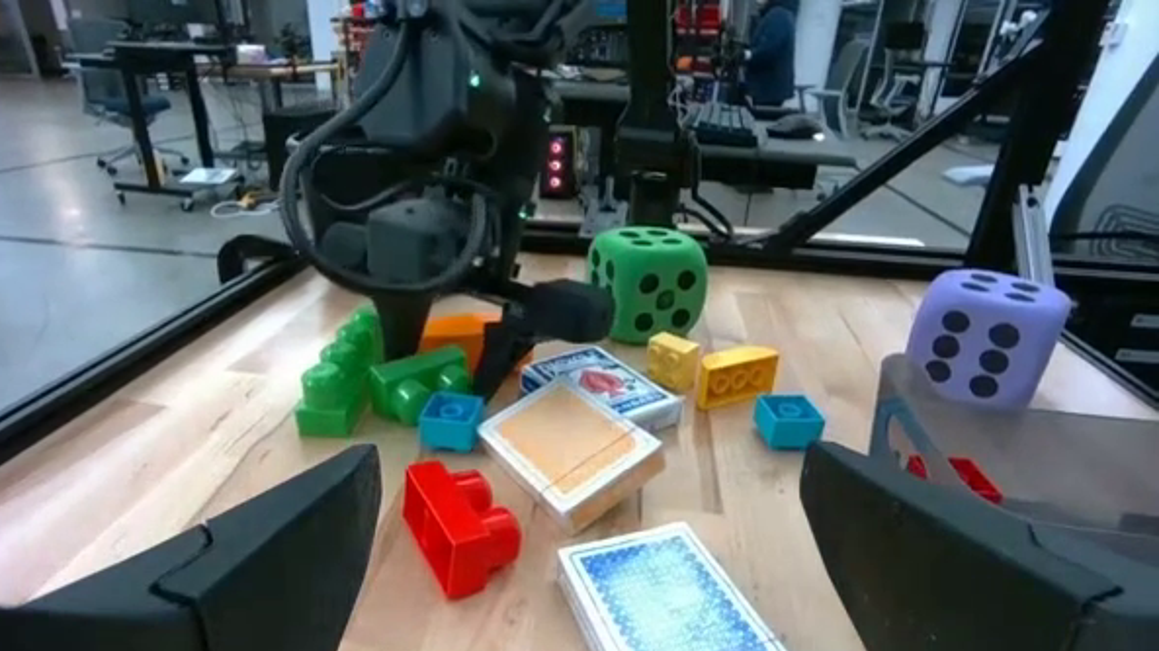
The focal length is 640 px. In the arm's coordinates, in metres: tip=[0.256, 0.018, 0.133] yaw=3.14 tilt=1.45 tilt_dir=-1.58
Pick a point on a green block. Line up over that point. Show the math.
Green block: pixel (405, 380)
Going straight down, the gripper lands: below the image
Error right in the image ≈ -0.094 m
Error up in the image ≈ 0.272 m
Image right, in the arm's axes = (cos(yaw), sin(yaw)) = (cos(3.14), sin(3.14)) = (-1.000, 0.002)
Image up, in the arm's axes = (-sin(yaw), cos(yaw)) = (-0.002, -1.000)
Move = error right × image right + error up × image up = -0.094 × (-1.000, 0.002) + 0.272 × (-0.002, -1.000) = (0.093, -0.272) m
Target = tip + move = (0.256, 0.018) + (0.093, -0.272) = (0.349, -0.254) m
Length of the move = √(0.093² + (-0.272)²) = 0.287 m
Lined up before the move (within 0.02 m)? 0.287 ≥ 0.02, so no
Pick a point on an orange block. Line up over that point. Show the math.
Orange block: pixel (458, 331)
Going straight down, the gripper lands: below the image
Error right in the image ≈ -0.069 m
Error up in the image ≈ 0.345 m
Image right, in the arm's axes = (cos(yaw), sin(yaw)) = (cos(3.14), sin(3.14)) = (-1.000, 0.002)
Image up, in the arm's axes = (-sin(yaw), cos(yaw)) = (-0.002, -1.000)
Move = error right × image right + error up × image up = -0.069 × (-1.000, 0.002) + 0.345 × (-0.002, -1.000) = (0.068, -0.345) m
Target = tip + move = (0.256, 0.018) + (0.068, -0.345) = (0.324, -0.327) m
Length of the move = √(0.068² + (-0.345)²) = 0.352 m
Lined up before the move (within 0.02 m)? 0.352 ≥ 0.02, so no
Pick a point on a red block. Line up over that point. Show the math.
Red block: pixel (466, 530)
Going straight down, the gripper lands: below the image
Error right in the image ≈ -0.040 m
Error up in the image ≈ 0.129 m
Image right, in the arm's axes = (cos(yaw), sin(yaw)) = (cos(3.14), sin(3.14)) = (-1.000, 0.002)
Image up, in the arm's axes = (-sin(yaw), cos(yaw)) = (-0.002, -1.000)
Move = error right × image right + error up × image up = -0.040 × (-1.000, 0.002) + 0.129 × (-0.002, -1.000) = (0.040, -0.129) m
Target = tip + move = (0.256, 0.018) + (0.040, -0.129) = (0.296, -0.111) m
Length of the move = √(0.040² + (-0.129)²) = 0.135 m
Lined up before the move (within 0.02 m)? 0.135 ≥ 0.02, so no
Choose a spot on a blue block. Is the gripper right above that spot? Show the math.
Blue block: pixel (788, 417)
Going straight down, the gripper lands: below the image
Error right in the image ≈ 0.147 m
Error up in the image ≈ 0.243 m
Image right, in the arm's axes = (cos(yaw), sin(yaw)) = (cos(3.14), sin(3.14)) = (-1.000, 0.002)
Image up, in the arm's axes = (-sin(yaw), cos(yaw)) = (-0.002, -1.000)
Move = error right × image right + error up × image up = 0.147 × (-1.000, 0.002) + 0.243 × (-0.002, -1.000) = (-0.147, -0.243) m
Target = tip + move = (0.256, 0.018) + (-0.147, -0.243) = (0.109, -0.225) m
Length of the move = √((-0.147)² + (-0.243)²) = 0.284 m
Lined up (within 0.02 m)? 0.284 ≥ 0.02, so no
